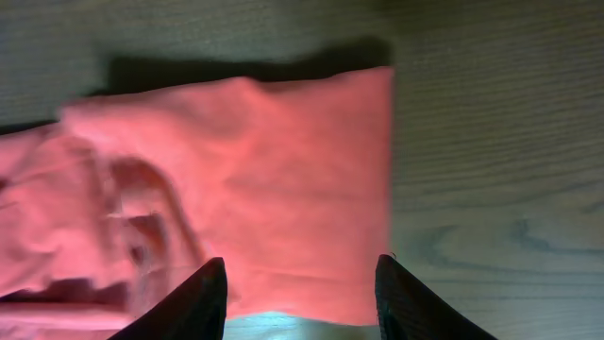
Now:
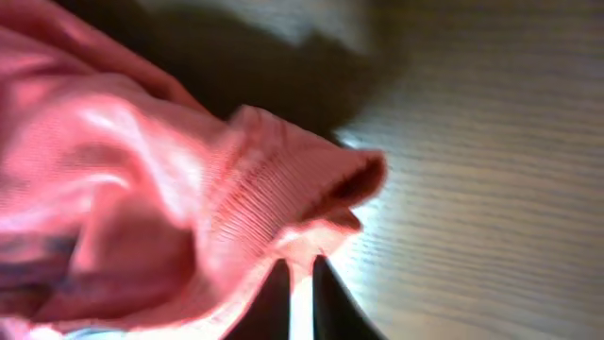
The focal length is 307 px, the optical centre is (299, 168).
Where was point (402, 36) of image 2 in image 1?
[175, 51]
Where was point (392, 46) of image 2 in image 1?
[172, 57]
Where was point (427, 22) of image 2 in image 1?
[183, 41]
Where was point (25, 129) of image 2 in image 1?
out of view
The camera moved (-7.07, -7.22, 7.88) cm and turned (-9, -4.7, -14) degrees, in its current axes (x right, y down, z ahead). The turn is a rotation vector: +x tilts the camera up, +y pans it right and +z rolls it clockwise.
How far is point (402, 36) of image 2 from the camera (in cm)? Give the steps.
Same point in image 1: (175, 51)
Lens distortion: small
Corrected for the turn = (175, 51) rotated by (9, 4.7, 14) degrees = (234, -30)
Shift in x = 234 - 402 = -168 px
Pixels from centre = 234 - 299 = -65 px
Depth = (focal length · move right - pixels from centre · move ahead) / shift = (307 · (-7.07) - (-65) · 7.88) / (-168) = (-2170.49 - (-512.2)) / (-168) = -1658.29 / (-168) = 9.9 cm
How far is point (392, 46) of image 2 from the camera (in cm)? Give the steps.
Same point in image 1: (172, 57)
Lens distortion: small
Corrected for the turn = (172, 57) rotated by (9, 4.7, 14) degrees = (229, -24)
Shift in x = 229 - 392 = -163 px
Pixels from centre = 229 - 299 = -70 px
Depth = (focal length · move right - pixels from centre · move ahead) / shift = (307 · (-7.07) - (-70) · 7.88) / (-163) = (-2170.49 - (-551.6)) / (-163) = -1618.89 / (-163) = 9.9 cm
